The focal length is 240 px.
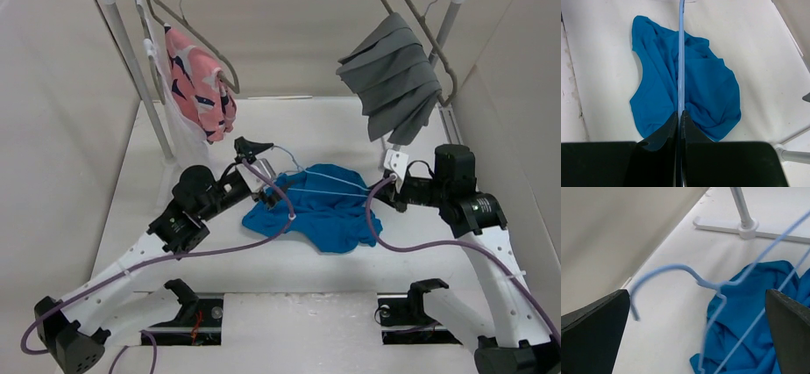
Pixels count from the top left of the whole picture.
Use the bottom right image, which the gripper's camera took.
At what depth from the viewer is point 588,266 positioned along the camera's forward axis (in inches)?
26.25

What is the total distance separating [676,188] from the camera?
0.815 m

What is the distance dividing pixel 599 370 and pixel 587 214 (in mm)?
594

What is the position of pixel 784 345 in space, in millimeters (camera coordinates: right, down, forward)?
(47, 31, 110)

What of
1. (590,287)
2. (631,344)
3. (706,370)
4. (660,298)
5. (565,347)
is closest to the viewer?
(565,347)

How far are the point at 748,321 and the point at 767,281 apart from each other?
0.102 meters

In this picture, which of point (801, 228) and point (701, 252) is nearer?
point (801, 228)

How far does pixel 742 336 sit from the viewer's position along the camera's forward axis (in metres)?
0.398

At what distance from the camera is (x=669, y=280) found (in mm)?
653

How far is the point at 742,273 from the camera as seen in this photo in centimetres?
52.0

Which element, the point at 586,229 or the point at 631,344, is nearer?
the point at 631,344

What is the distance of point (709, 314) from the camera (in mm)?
461

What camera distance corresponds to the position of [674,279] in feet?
2.124

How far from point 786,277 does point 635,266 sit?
0.484 metres

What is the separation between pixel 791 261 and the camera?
1.704 ft

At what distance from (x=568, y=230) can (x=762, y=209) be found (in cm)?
52.3

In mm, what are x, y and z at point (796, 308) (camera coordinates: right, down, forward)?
(50, 13, 103)

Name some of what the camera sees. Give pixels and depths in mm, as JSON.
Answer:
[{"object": "white rack post", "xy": [739, 204], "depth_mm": 551}]
